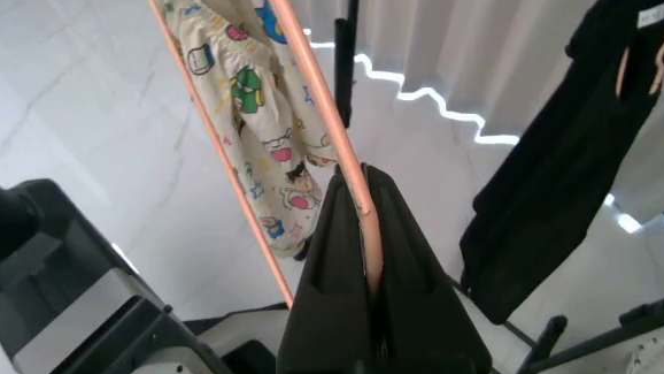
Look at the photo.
What's the 3D distance the spot at (453, 168) to the spot at (2, 50) in centimeters? No need to be exact. Don't use digits.
Answer:
Two hundred twenty-nine centimetres
depth of the spot at (453, 168)
[centimeters] No need to be exact. Don't use digits.
Answer:
One hundred thirty-seven centimetres
Please give distance of the spot at (625, 334) from the spot at (377, 43). [centimeters] No need to be exact. Don't use digits.
Answer:
One hundred fifteen centimetres
How far away does the spot at (619, 224) sit from the point where this was shot in centimeters? No need to be exact. Don't use digits.
Answer:
One hundred twenty-one centimetres
Taking depth into account, what's the distance between the spot at (105, 52) and the spot at (619, 224) in centimeters? No need to be exact. Don't use digits.
Answer:
Two hundred twenty-seven centimetres
hey which is further back, the spot at (59, 282) or the spot at (105, 52)
Answer:
The spot at (105, 52)
Estimate the distance from the camera to the spot at (625, 334). [centimeters] No need to be exact. Don't use digits.
Answer:
Sixty-seven centimetres
